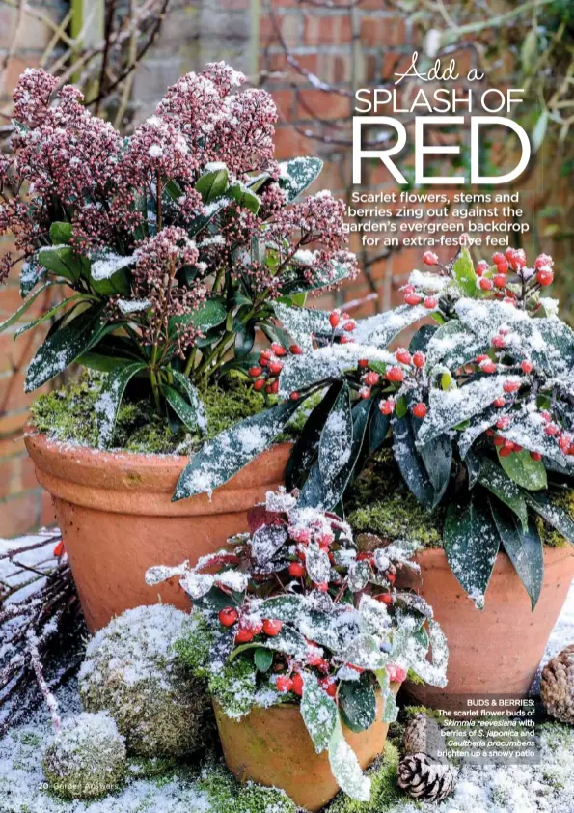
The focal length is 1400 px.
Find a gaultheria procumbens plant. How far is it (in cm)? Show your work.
Position in the image: (309, 627)
Edge pixels: (213, 554), (396, 705)
Size in pixels = sqrt((396 - 213)^2 + (705 - 554)^2) = 237 px
Physical size ≈ 15.4 cm
Distance = focal length * physical size / size in pixels = 1400 * 15.4 / 237 = 91.0 cm
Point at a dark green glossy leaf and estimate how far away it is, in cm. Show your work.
Position in the image: (472, 545)
Edge pixels: (471, 491), (479, 608)
Size in pixels = sqrt((479 - 471)^2 + (608 - 491)^2) = 117 px
Physical size ≈ 8.1 cm
Distance = focal length * physical size / size in pixels = 1400 * 8.1 / 117 = 96.9 cm
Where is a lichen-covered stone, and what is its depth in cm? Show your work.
Position in the image: (145, 682)
Edge pixels: (120, 616), (174, 755)
Size in pixels = sqrt((174 - 120)^2 + (755 - 616)^2) = 149 px
Physical size ≈ 10.2 cm
Distance = focal length * physical size / size in pixels = 1400 * 10.2 / 149 = 95.8 cm
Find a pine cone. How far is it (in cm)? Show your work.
Position in the image: (425, 777)
Edge pixels: (398, 769), (453, 787)
Size in pixels = sqrt((453 - 398)^2 + (787 - 769)^2) = 58 px
Physical size ≈ 3.9 cm
Distance = focal length * physical size / size in pixels = 1400 * 3.9 / 58 = 94.1 cm
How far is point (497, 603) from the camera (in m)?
0.998
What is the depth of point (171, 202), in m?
1.014
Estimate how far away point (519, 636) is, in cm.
101.6
